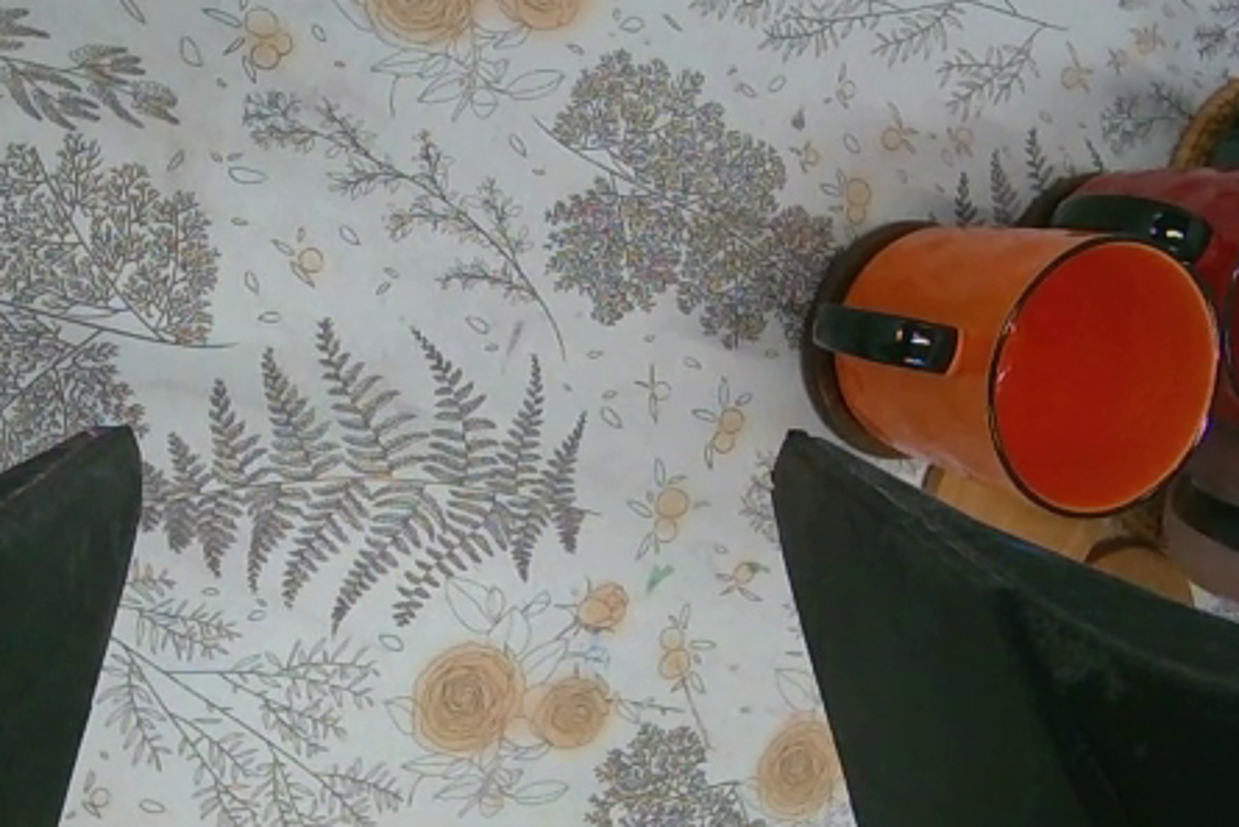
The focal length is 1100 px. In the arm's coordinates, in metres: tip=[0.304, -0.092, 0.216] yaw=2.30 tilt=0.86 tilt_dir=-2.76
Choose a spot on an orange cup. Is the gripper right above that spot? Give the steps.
Orange cup: at (1042, 360)
Spot straight below the gripper: (232, 335)
Gap right in the picture ≈ 0.283 m
Gap up in the picture ≈ -0.015 m
Picture right, in the arm's axes = (cos(yaw), sin(yaw)) = (cos(2.30), sin(2.30)) = (-0.666, 0.746)
Picture up, in the arm's axes = (-sin(yaw), cos(yaw)) = (-0.746, -0.666)
Move = gap right * picture right + gap up * picture up = 0.283 * (-0.666, 0.746) + (-0.015) * (-0.746, -0.666) = (-0.177, 0.221) m
New position = tip + move = (0.304, -0.092) + (-0.177, 0.221) = (0.127, 0.129) m
Length of the move = sqrt((-0.177)^2 + 0.221^2) = 0.283 m
Lined up (within 0.02 m)? 0.283 >= 0.02, so no
